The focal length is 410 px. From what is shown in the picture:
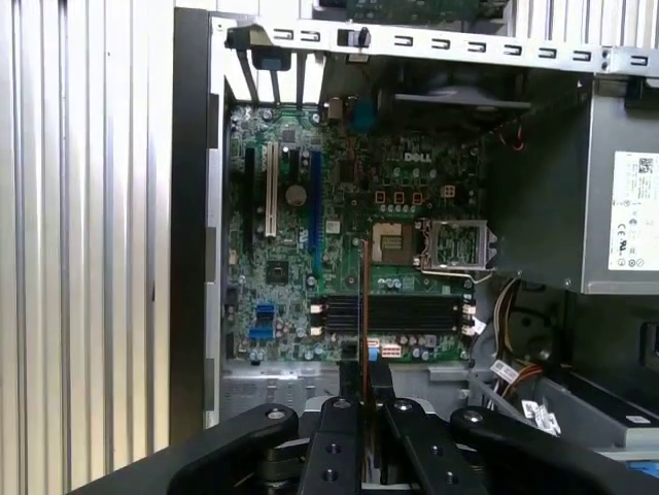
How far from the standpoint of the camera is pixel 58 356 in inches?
15.67

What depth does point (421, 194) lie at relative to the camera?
0.391m

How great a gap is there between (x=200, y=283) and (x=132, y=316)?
0.213 meters

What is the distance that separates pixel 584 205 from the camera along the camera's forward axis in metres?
0.267

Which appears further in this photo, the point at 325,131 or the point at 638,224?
the point at 325,131

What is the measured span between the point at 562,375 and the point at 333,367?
8.44 inches

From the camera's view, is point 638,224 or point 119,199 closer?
point 638,224

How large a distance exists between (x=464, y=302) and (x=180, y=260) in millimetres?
278

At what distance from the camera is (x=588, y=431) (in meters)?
0.309

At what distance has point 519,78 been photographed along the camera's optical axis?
0.259 m

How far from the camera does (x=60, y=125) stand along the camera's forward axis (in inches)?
15.00

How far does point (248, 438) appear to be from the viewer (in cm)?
10.1

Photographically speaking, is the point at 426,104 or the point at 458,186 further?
the point at 458,186

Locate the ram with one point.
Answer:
(366,299)

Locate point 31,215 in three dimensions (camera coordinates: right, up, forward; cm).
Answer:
(-28.7, 3.5, 38.7)

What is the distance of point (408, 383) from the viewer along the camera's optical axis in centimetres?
42.4

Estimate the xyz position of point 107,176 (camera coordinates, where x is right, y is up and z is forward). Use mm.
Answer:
(-214, 72, 388)

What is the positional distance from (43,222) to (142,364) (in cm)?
16.7
